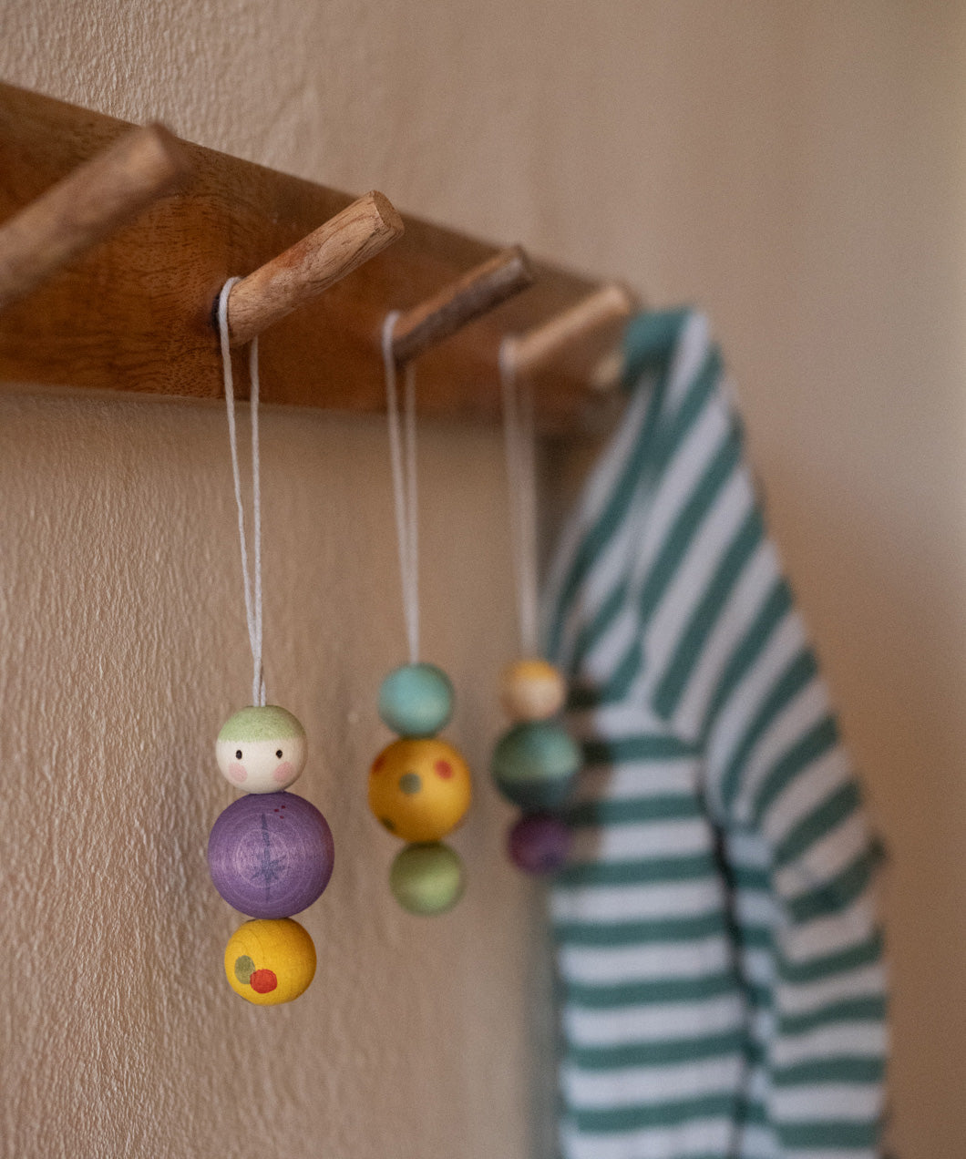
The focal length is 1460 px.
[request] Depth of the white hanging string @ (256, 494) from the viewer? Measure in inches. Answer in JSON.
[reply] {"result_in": 14.7}
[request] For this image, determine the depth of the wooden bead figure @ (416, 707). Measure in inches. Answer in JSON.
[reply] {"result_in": 16.1}
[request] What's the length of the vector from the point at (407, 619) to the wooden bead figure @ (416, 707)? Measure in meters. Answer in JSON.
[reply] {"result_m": 0.062}
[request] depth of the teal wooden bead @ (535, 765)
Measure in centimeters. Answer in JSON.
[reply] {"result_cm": 46.0}
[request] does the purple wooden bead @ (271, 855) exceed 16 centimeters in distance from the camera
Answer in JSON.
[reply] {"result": true}
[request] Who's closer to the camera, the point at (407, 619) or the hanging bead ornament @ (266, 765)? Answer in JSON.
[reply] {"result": "hanging bead ornament @ (266, 765)"}
